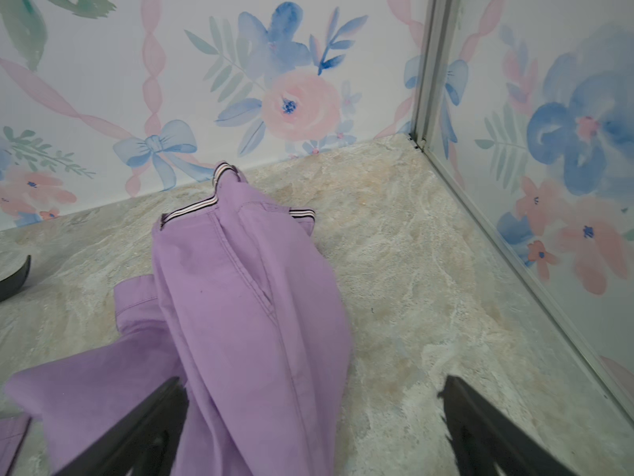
depth of the point at (241, 434)
a: 18.7 centimeters
b: 30.5 centimeters
c: 49.7 centimeters
=> a: 18.7 centimeters
Please report the distance between the lens and the point at (266, 184).
a: 23.5 centimeters
b: 49.9 centimeters
=> b: 49.9 centimeters
Which is at a greater distance from the camera, the point at (509, 413) or the point at (563, 122)?
a: the point at (563, 122)
b: the point at (509, 413)
=> a: the point at (563, 122)
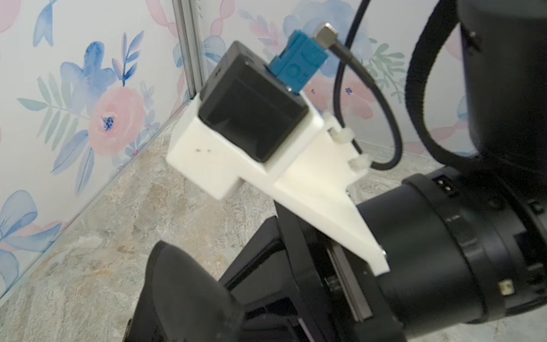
depth of the point at (259, 145)
a: 26.2 centimeters
b: 12.4 centimeters
=> b: 12.4 centimeters
Please report the distance between the lens and the point at (476, 36).
a: 90.4 centimeters
b: 46.3 centimeters
c: 12.2 centimeters
d: 23.7 centimeters
=> c: 12.2 centimeters
Which is at a greater distance from the camera, the point at (333, 6) or the point at (511, 297)?
a: the point at (333, 6)
b: the point at (511, 297)
=> a: the point at (333, 6)
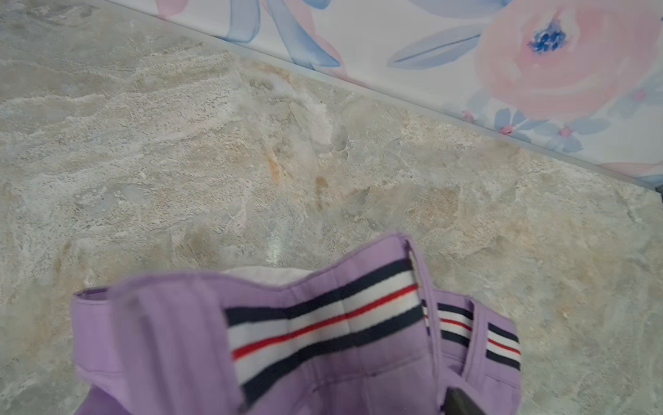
depth of the point at (438, 219)
a: 28.3 centimeters
b: 61.5 centimeters
c: 13.1 centimeters
=> a: 28.3 centimeters
Please report the distance between the lens and the point at (509, 84).
a: 15.8 centimeters
b: 62.1 centimeters
c: 31.3 centimeters
d: 7.9 centimeters
=> c: 31.3 centimeters
